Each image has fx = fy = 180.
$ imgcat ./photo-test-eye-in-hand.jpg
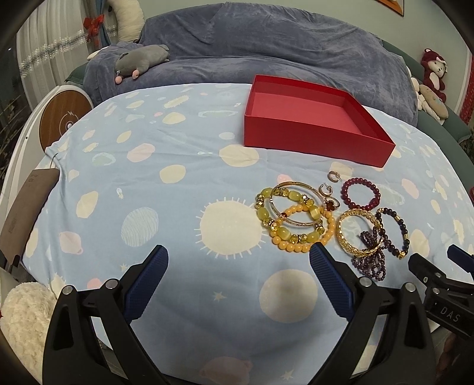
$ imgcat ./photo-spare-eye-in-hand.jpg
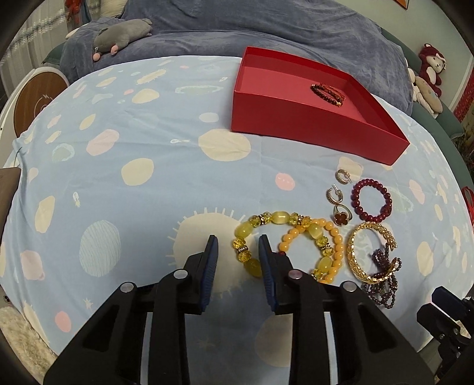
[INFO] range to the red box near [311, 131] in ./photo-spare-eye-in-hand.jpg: 17.7 centimetres.
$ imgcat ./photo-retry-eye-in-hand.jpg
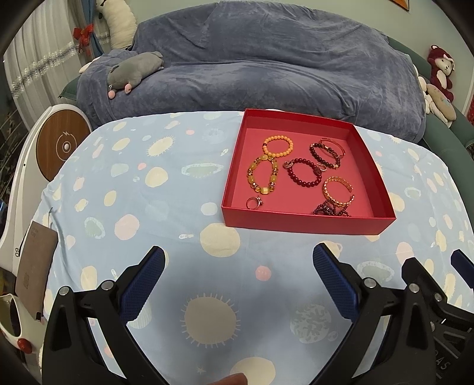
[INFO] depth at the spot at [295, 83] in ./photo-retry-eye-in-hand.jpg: 71.6 centimetres.
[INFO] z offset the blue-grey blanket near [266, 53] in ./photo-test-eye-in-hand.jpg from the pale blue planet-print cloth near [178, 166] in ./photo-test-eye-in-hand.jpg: 72.3 centimetres.
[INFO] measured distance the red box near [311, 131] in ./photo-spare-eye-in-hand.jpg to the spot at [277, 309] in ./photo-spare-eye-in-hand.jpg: 17.3 centimetres.
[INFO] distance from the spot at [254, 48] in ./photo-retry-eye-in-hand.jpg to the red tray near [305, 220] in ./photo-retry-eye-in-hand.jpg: 116.2 centimetres.
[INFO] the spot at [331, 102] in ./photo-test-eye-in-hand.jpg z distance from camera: 37.7 centimetres.
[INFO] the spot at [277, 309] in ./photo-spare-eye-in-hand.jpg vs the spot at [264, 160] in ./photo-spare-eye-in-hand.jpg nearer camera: The spot at [277, 309] in ./photo-spare-eye-in-hand.jpg.
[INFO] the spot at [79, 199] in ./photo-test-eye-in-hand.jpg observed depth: 18.9 centimetres.
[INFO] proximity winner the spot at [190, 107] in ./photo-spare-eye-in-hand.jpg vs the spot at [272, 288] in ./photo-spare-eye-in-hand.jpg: The spot at [272, 288] in ./photo-spare-eye-in-hand.jpg.
